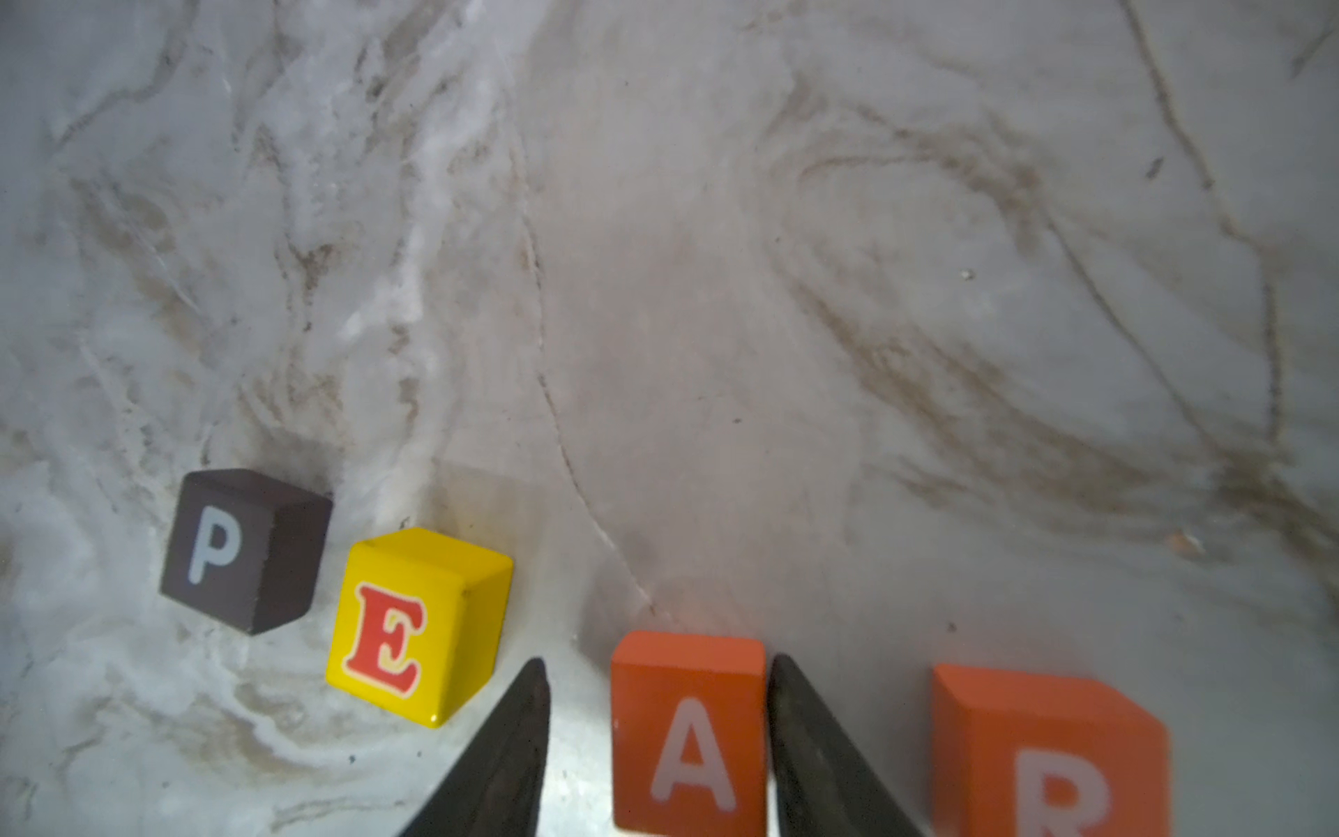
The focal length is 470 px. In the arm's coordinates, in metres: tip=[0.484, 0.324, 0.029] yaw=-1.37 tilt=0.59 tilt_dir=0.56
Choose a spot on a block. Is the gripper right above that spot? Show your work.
Block: pixel (690, 732)
Spot straight below the gripper: (662, 682)
Gap right in the image ≈ 0.006 m
Gap up in the image ≈ -0.004 m
Image right, in the arm's axes = (cos(yaw), sin(yaw)) = (cos(-1.37), sin(-1.37)) = (0.199, -0.980)
Image up, in the arm's axes = (-sin(yaw), cos(yaw)) = (0.980, 0.199)
Move = gap right · image right + gap up · image up = 0.006 · (0.199, -0.980) + (-0.004) · (0.980, 0.199) = (-0.003, -0.007) m
Target = tip + move = (0.484, 0.324) + (-0.003, -0.007) = (0.481, 0.317) m
Length of the move = √((-0.003)² + (-0.007)²) = 0.008 m
Lined up (within 0.02 m)? 0.008 < 0.02, so yes
